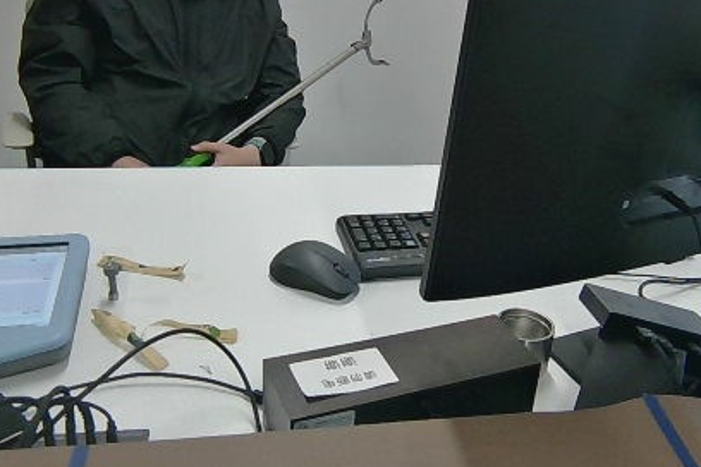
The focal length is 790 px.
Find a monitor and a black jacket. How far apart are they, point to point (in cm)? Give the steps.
Monitor: pixel (640, 21), depth ~ 57.5 cm
Black jacket: pixel (148, 54), depth ~ 156.3 cm
Offset in the image plane ~ 67.8 cm
Depth offset = 156.3 - 57.5 = 98.8 cm
Straight-line distance = sqrt(offset in the image plane**2 + depth offset**2) = sqrt(67.8**2 + 98.8**2) = 119.8 cm
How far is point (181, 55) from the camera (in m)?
1.598
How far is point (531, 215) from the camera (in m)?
0.627
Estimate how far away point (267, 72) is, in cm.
171.3
